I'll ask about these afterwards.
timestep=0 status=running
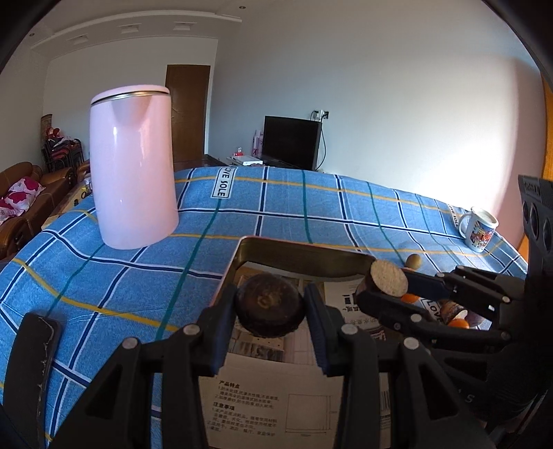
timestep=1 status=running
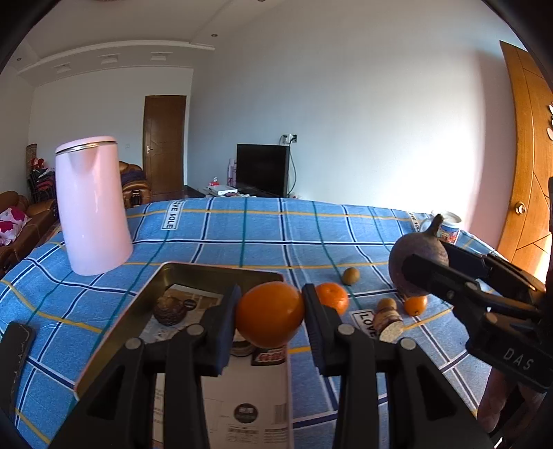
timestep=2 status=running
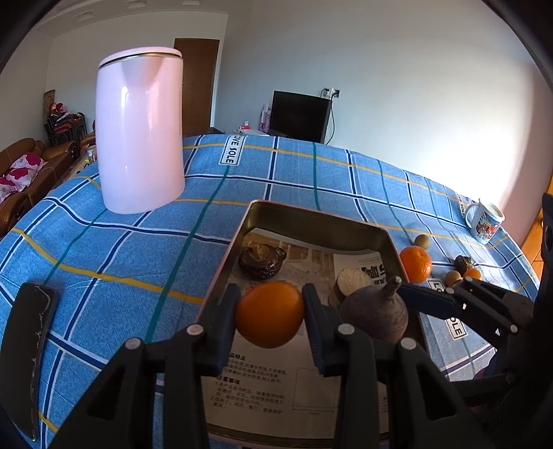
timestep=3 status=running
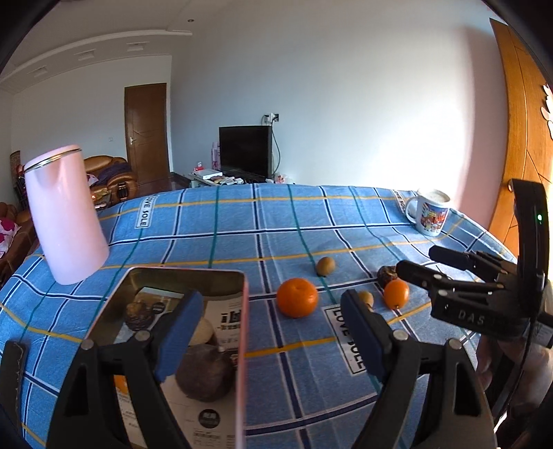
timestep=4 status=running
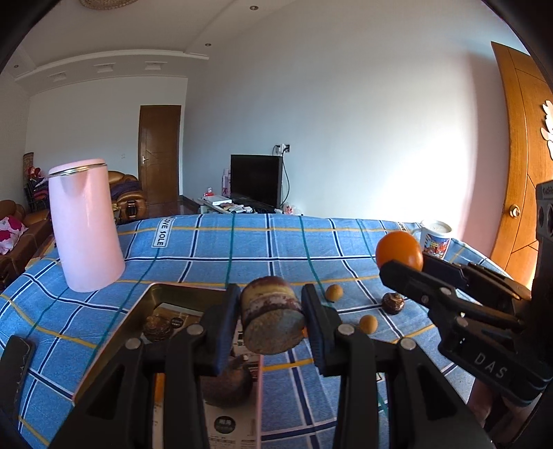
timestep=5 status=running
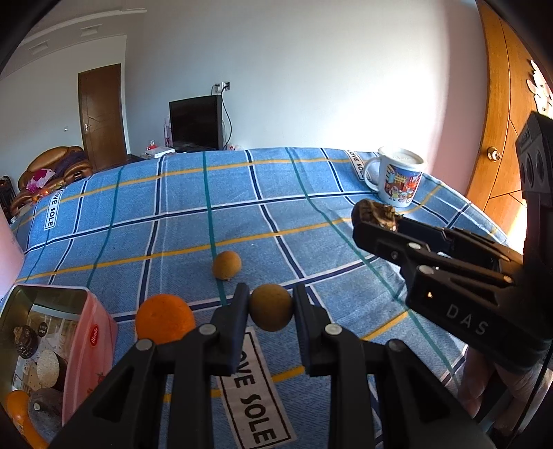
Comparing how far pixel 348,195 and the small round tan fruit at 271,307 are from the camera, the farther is pixel 348,195.
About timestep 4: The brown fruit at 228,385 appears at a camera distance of 12.8 centimeters.
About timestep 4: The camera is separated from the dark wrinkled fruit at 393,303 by 26.7 centimeters.
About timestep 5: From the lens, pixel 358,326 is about 15.5 centimeters away.
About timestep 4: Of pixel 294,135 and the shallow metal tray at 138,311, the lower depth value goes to the shallow metal tray at 138,311.
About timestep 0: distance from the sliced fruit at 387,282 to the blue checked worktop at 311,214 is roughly 25.4 centimeters
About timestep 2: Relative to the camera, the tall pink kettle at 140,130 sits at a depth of 18.7 centimeters.
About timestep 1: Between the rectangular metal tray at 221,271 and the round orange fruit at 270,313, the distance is 15.7 centimeters.
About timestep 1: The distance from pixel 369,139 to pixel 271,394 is 143.1 centimeters.
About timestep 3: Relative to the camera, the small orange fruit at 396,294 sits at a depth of 21.9 centimeters.
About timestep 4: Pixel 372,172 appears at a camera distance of 119.6 centimeters.
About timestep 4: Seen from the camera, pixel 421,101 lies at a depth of 79.9 centimeters.
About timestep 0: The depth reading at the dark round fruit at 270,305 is 9.7 centimeters.
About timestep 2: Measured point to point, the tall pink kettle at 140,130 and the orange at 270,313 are 23.7 centimeters apart.
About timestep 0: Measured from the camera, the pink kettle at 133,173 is 21.0 centimeters away.
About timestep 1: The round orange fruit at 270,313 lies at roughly 9.2 centimeters from the camera.
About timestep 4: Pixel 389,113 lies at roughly 98.6 centimeters from the camera.
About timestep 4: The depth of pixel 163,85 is 300.4 centimeters.
